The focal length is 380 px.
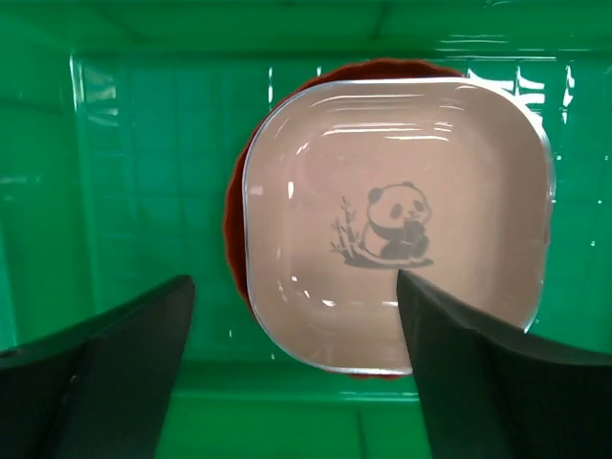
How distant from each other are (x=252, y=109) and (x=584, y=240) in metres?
0.21

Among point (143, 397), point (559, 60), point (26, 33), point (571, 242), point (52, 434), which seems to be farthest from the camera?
point (571, 242)

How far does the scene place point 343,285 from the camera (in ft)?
0.72

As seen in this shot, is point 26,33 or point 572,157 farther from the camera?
point 572,157

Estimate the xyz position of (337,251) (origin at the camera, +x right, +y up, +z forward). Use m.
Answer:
(0.017, -0.011, 0.216)

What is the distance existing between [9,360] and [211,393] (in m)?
0.20

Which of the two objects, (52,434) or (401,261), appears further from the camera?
(401,261)

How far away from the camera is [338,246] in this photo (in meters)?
0.22

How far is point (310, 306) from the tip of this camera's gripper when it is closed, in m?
0.07

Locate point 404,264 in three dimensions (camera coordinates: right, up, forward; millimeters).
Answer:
(55, -18, 216)

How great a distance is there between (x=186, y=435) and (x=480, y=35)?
268 mm

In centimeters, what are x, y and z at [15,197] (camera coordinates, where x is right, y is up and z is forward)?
(-13.9, 1.7, 17.8)

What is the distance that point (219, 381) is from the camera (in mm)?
250

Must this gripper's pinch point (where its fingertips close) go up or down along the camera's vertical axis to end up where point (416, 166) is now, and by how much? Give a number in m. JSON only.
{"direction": "up", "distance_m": 0.055}

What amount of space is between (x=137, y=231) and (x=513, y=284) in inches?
8.50

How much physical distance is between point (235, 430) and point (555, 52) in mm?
277

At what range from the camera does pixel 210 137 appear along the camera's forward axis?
22.0cm

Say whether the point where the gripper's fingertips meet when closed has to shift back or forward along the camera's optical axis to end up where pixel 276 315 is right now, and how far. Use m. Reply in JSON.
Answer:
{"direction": "forward", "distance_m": 0.050}

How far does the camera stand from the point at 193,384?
0.25 meters

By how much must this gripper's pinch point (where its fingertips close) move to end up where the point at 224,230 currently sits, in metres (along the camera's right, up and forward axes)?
(-0.041, 0.020, 0.060)

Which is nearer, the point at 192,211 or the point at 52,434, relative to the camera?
the point at 52,434

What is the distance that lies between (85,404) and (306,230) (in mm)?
149

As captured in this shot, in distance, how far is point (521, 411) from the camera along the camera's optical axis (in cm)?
6.3

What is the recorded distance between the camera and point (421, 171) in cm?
20.5

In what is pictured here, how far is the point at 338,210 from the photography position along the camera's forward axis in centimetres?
21.2

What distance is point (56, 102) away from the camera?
19.8 cm

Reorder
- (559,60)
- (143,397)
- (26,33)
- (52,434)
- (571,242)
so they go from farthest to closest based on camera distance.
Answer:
1. (571,242)
2. (559,60)
3. (26,33)
4. (143,397)
5. (52,434)
